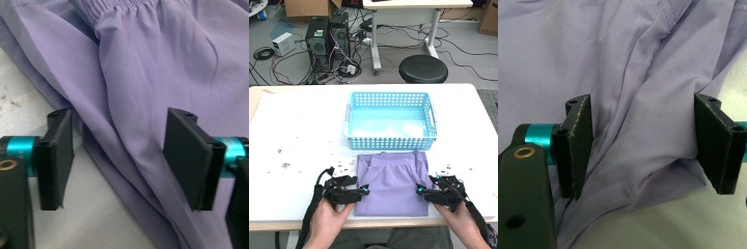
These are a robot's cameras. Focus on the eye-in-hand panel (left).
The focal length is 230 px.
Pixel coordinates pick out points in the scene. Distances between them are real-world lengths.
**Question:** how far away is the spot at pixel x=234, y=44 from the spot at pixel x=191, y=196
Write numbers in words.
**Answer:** five inches

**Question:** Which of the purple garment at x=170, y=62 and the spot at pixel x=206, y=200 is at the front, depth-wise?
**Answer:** the spot at pixel x=206, y=200

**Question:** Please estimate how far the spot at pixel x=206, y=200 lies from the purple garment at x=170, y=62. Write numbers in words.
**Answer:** three inches

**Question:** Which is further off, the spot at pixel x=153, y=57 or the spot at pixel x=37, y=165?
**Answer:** the spot at pixel x=153, y=57

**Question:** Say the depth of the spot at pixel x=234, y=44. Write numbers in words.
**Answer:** six inches

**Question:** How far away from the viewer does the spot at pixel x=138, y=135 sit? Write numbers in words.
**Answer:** four inches

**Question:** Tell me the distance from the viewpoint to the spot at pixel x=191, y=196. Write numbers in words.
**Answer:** three inches

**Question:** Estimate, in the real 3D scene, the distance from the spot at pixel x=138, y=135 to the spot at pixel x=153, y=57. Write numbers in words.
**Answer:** two inches

